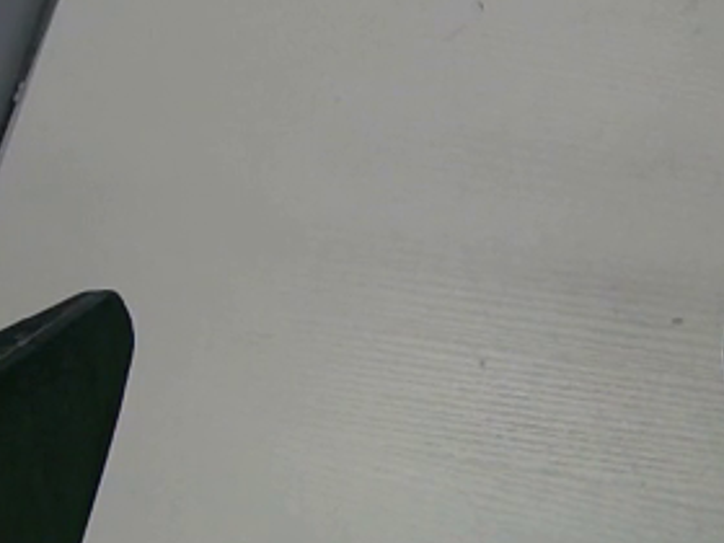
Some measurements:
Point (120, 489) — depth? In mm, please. roughly 401 mm
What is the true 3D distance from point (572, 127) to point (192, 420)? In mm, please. roughly 188 mm
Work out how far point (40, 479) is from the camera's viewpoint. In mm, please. roughly 125 mm
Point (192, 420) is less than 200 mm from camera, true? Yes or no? no
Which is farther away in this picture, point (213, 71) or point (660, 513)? point (213, 71)
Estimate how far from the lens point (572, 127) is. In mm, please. roughly 400 mm
